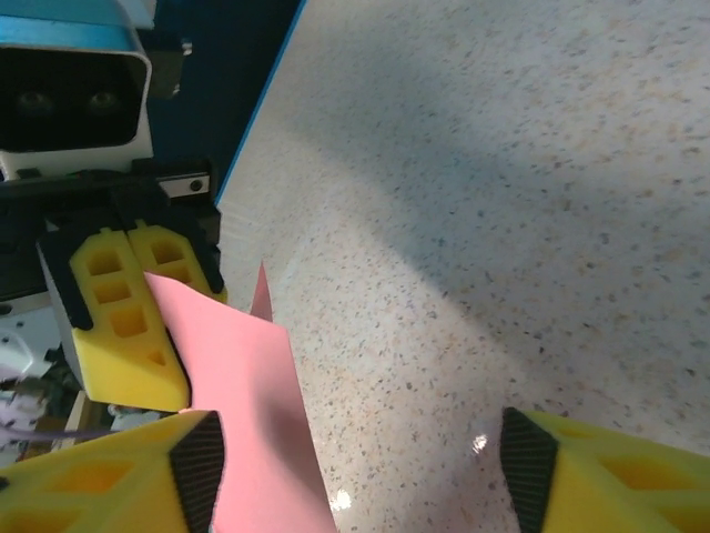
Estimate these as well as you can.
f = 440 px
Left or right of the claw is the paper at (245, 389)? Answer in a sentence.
I'd say left.
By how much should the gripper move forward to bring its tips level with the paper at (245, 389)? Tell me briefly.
2.0 cm along the approach axis.
